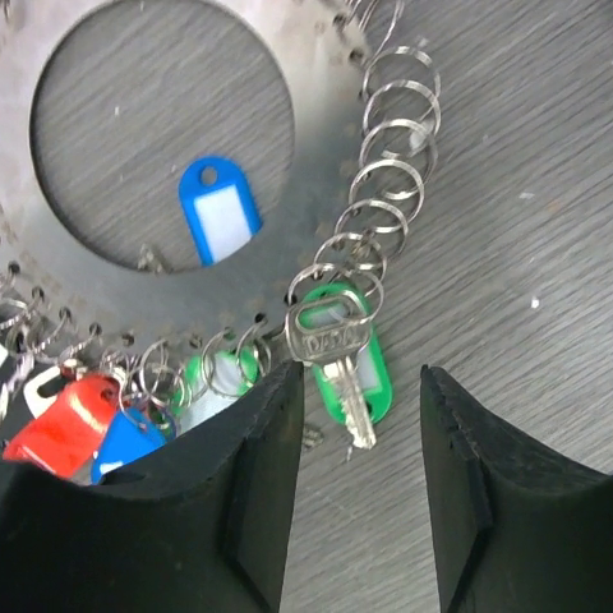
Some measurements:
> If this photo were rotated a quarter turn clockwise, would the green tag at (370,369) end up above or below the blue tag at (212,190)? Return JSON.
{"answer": "below"}
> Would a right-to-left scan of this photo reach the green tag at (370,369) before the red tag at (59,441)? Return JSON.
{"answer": "yes"}
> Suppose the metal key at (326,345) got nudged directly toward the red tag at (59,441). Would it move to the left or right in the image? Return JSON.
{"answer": "left"}
